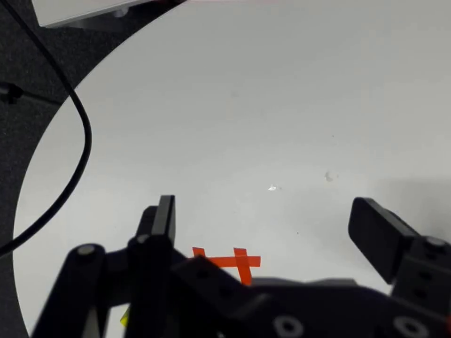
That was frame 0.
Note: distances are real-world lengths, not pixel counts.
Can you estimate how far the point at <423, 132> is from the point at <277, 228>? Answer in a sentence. The distance is about 8.0 inches.
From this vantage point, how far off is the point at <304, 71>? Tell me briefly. About 14.6 inches.
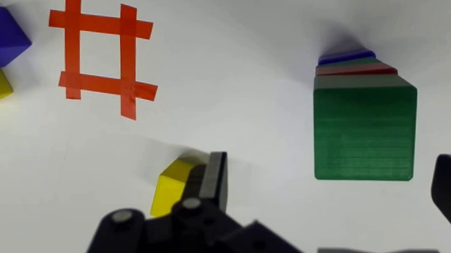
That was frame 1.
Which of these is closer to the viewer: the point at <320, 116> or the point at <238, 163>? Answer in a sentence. The nearer one is the point at <320, 116>.
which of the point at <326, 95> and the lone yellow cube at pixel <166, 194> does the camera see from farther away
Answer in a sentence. The lone yellow cube at pixel <166, 194> is further away.
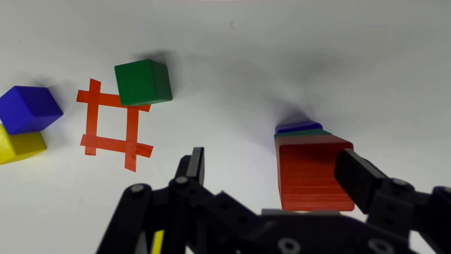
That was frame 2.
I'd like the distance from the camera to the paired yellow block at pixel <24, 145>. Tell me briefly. About 13.8 inches from the camera.
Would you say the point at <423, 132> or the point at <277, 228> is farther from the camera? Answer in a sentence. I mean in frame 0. It would be the point at <277, 228>.
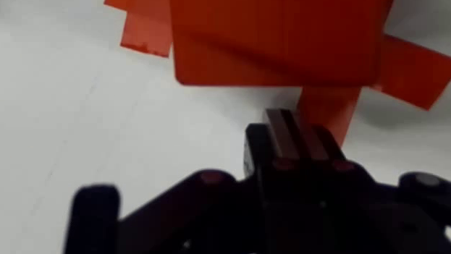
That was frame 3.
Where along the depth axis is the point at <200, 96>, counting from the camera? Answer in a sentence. The point at <200, 96> sits about 7.0 inches away.
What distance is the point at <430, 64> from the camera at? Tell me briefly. About 6.3 inches.
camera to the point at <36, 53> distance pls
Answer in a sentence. The camera is 7.3 inches from the point at <36, 53>.
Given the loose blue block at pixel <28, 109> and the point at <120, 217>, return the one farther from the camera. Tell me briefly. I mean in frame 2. the loose blue block at pixel <28, 109>
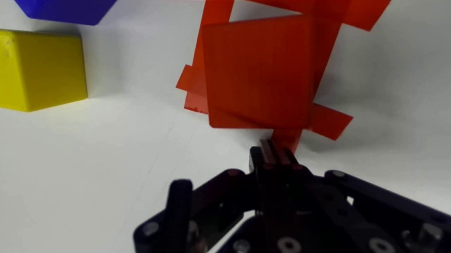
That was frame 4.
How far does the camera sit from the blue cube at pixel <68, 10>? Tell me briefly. 5.7 inches from the camera.
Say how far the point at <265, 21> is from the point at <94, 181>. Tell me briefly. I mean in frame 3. ~4.6 inches
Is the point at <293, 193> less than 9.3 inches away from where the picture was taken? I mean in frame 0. no
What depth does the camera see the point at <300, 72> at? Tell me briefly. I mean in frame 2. 12.1 inches, roughly.
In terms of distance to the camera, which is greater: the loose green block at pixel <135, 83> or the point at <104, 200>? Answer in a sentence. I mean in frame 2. That would be the point at <104, 200>.
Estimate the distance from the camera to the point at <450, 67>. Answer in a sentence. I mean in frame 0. It's roughly 13.6 inches from the lens.
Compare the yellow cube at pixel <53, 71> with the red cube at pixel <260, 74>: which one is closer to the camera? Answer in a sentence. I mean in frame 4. The red cube is closer to the camera.
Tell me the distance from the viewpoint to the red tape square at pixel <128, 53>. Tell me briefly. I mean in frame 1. Looks like 16.5 inches.
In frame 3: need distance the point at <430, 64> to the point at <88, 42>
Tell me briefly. Around 4.6 inches.
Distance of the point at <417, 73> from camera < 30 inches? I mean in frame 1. yes
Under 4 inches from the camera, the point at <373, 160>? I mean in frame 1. no
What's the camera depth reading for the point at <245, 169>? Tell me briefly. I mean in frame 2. Close to 13.1 inches.
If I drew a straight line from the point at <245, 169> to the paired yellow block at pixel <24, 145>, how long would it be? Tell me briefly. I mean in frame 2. Approximately 12.6 inches.
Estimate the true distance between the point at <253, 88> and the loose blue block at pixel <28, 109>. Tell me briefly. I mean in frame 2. Roughly 11.9 inches in a straight line.
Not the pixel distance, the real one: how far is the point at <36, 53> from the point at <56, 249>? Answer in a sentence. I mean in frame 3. I get 3.5 inches.
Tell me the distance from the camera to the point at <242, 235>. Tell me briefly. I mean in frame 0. 18.1 inches.
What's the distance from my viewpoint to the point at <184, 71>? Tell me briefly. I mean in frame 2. Roughly 13.1 inches from the viewpoint.
